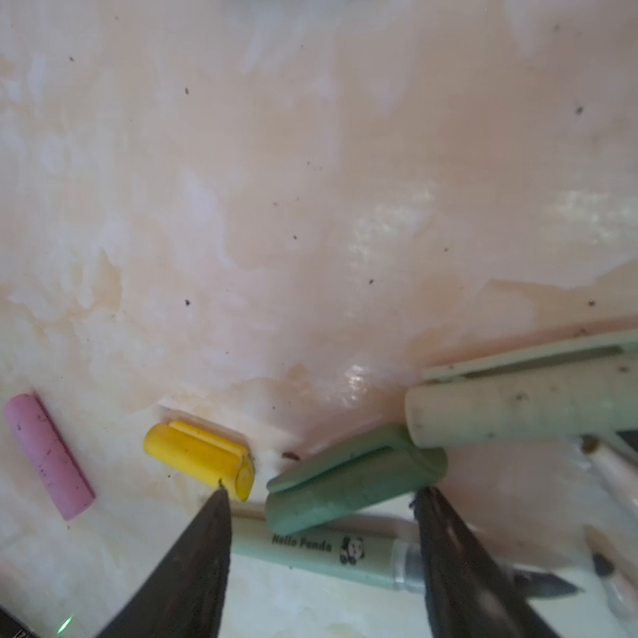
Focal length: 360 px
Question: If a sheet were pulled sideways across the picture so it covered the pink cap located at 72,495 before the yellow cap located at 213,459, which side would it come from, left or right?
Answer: left

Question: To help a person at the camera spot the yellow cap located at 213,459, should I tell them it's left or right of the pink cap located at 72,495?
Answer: right

